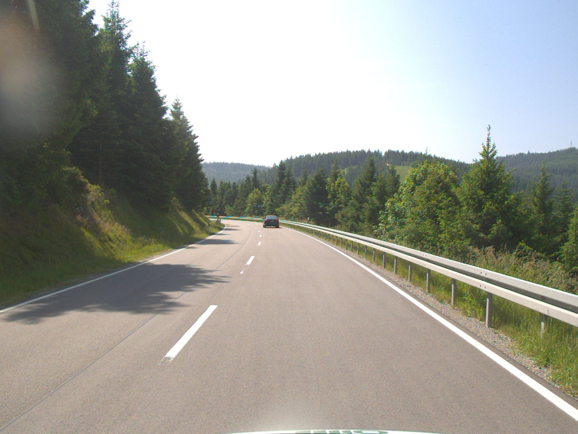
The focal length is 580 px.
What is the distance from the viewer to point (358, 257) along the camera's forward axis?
73.0 ft

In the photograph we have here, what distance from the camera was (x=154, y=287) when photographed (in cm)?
1292

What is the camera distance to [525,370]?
5846mm

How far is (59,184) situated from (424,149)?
1848 inches

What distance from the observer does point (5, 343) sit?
24.7 ft

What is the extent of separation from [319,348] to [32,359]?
3.16m

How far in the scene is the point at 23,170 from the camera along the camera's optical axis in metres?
19.6

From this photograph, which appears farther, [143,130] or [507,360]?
[143,130]

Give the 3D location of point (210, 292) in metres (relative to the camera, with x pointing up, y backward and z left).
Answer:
(-1.44, -11.76, 1.57)

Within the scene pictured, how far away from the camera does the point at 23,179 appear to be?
1966 cm

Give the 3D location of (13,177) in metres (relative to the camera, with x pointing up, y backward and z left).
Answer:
(1.22, -19.05, 8.83)

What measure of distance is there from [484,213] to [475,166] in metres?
2.78

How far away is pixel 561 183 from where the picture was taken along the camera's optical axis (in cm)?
5502

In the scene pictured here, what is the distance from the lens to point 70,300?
11.3 meters

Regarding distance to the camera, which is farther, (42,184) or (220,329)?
(42,184)

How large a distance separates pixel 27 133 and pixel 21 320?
10978 millimetres

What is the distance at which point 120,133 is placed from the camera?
116ft

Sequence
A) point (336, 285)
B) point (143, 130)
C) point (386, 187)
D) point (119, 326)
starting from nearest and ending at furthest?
point (119, 326) → point (336, 285) → point (143, 130) → point (386, 187)

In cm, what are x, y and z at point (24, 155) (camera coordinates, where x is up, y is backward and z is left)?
(195, -1971, 880)

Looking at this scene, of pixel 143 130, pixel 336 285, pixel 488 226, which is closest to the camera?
pixel 336 285

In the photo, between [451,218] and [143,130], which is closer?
[451,218]

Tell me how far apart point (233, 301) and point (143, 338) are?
3.28 m

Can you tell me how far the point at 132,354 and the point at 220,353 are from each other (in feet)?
3.18
